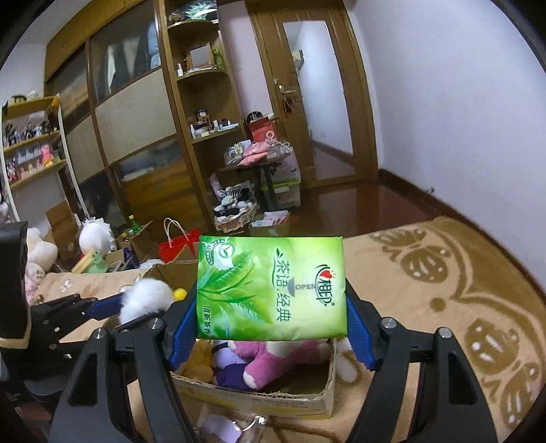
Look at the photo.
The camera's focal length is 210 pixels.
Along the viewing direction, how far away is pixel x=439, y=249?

29.5 centimetres

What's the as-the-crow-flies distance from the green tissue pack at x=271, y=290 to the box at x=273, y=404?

9.7 centimetres

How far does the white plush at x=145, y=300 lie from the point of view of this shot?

13.8 centimetres

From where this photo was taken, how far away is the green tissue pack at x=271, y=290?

9.1 centimetres

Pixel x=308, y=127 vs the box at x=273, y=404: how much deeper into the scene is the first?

163.8 centimetres

